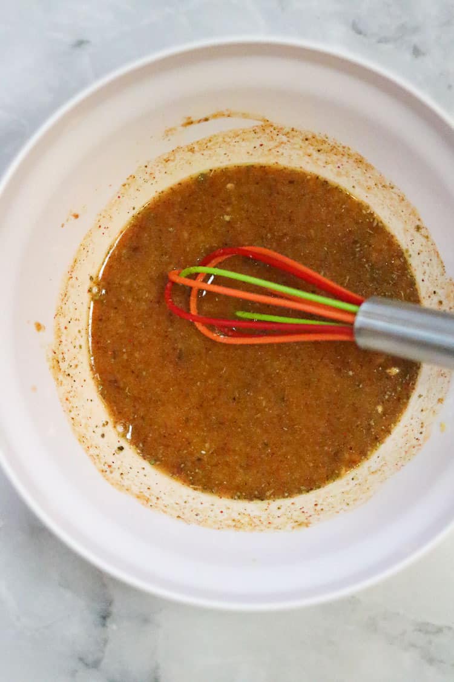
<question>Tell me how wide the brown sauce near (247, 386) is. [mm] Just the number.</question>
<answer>155</answer>
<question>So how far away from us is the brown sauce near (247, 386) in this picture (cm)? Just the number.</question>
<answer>43.6</answer>
